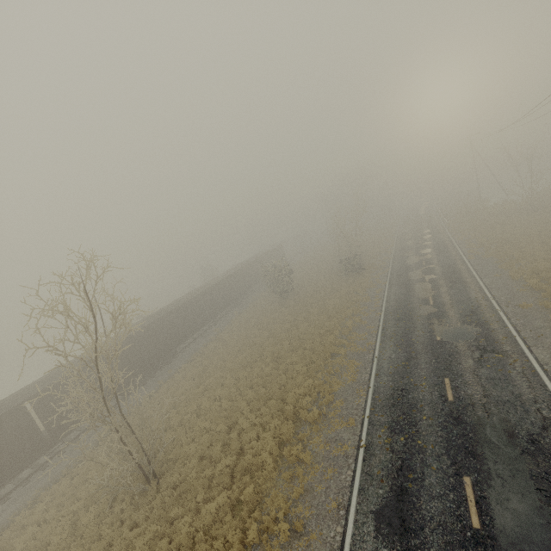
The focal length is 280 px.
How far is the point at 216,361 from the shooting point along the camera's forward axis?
2509 centimetres

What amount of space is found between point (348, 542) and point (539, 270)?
22556mm

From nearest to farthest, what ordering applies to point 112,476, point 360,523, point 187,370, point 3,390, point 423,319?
point 360,523 → point 112,476 → point 423,319 → point 187,370 → point 3,390

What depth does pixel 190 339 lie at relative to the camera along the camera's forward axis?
32875 millimetres

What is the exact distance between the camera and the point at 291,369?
1955 cm

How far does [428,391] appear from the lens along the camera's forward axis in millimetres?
13188

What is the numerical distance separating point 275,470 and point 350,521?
4.11 metres

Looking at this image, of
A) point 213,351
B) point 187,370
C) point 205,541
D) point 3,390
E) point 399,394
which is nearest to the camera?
point 205,541

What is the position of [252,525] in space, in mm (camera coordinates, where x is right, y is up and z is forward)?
(-818, -8965, 9875)

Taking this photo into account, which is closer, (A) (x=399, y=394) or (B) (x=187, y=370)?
(A) (x=399, y=394)

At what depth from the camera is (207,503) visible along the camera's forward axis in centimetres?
1223

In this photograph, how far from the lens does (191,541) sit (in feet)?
34.3

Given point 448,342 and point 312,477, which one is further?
point 448,342

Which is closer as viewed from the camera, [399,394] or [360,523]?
[360,523]

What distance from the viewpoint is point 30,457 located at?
672 inches

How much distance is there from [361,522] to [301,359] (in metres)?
11.6

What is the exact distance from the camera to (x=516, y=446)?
9562 mm

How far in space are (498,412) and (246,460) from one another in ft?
35.7

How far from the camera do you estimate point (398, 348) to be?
1733 cm

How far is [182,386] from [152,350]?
5.35 meters

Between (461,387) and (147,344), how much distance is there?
24.2 meters
